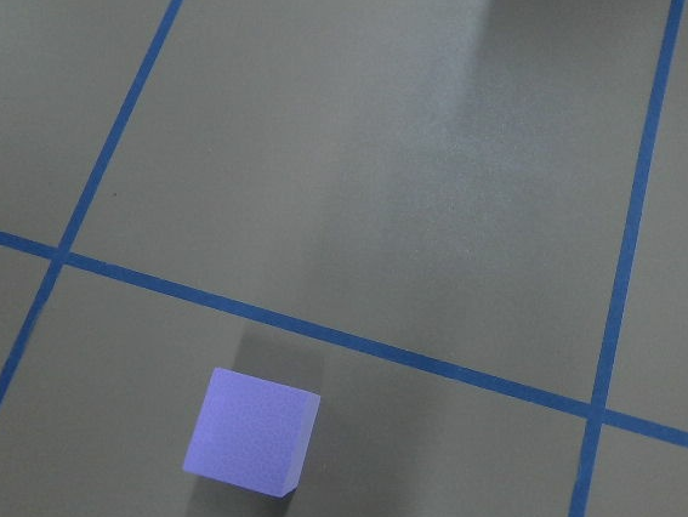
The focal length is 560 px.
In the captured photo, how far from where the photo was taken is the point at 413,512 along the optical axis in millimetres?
367

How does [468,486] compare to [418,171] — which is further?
[418,171]

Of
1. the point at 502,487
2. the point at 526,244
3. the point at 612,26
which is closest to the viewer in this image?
the point at 502,487

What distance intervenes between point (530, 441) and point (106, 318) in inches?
12.25

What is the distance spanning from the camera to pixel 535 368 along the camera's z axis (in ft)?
1.26

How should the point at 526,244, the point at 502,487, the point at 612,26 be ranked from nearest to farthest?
the point at 502,487, the point at 526,244, the point at 612,26

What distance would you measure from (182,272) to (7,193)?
0.16m

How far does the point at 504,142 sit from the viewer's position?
16.80 inches

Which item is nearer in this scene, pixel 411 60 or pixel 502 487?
pixel 502 487

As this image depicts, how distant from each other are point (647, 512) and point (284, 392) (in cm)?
24.9

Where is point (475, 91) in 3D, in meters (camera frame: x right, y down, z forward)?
(0.103, -0.132, 0.439)

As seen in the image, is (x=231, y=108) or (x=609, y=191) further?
(x=231, y=108)

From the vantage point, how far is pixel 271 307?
40.7cm

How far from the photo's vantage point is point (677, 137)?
16.50 inches

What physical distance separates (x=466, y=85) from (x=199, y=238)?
239 millimetres

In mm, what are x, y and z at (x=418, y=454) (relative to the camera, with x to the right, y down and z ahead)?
(50, 132, 376)

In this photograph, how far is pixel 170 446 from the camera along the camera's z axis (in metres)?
0.39

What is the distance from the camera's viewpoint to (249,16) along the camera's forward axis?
1.536 ft

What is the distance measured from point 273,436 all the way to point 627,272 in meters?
0.27

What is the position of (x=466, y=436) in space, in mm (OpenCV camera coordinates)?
(83, 120, 376)

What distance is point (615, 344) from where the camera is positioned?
0.39m

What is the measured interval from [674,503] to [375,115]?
34.1cm

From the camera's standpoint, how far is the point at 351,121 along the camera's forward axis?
439 mm
